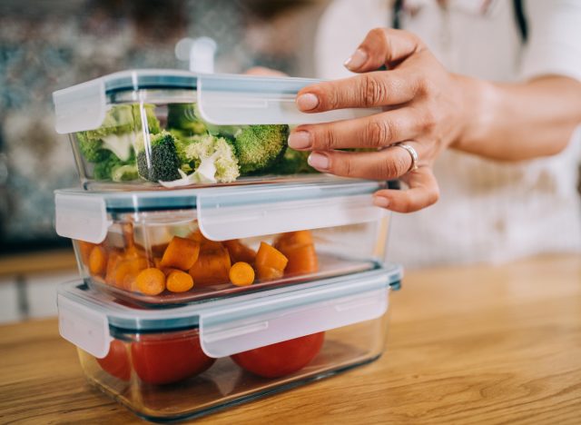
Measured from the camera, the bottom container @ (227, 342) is 49.1 centimetres away.
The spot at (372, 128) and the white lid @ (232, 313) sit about 15.3 centimetres from each other.
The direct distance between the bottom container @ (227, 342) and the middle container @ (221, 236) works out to 6.2 centimetres.
